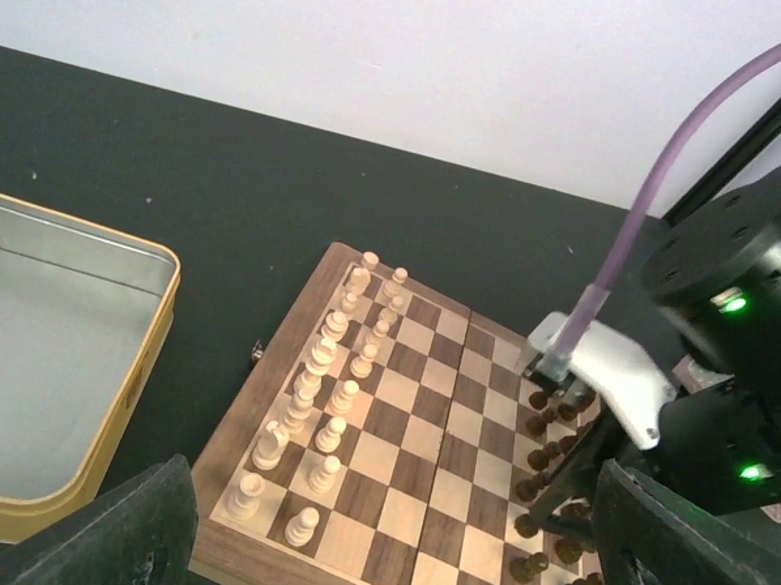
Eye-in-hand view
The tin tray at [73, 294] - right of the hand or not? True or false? false
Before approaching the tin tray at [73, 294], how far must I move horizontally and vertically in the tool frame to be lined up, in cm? left 22.9, down 6.8
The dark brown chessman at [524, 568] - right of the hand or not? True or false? true
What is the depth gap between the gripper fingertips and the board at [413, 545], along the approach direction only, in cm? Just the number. 15.1
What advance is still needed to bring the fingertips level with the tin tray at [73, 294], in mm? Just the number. 253
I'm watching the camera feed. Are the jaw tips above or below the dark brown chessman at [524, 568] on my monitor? above
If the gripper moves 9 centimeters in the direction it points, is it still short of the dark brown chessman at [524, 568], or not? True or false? true
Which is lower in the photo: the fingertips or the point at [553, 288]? the fingertips
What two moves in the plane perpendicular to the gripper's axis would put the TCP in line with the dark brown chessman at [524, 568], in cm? right 8.0, down 21.3
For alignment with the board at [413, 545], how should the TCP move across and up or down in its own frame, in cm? right 0.9, down 19.2
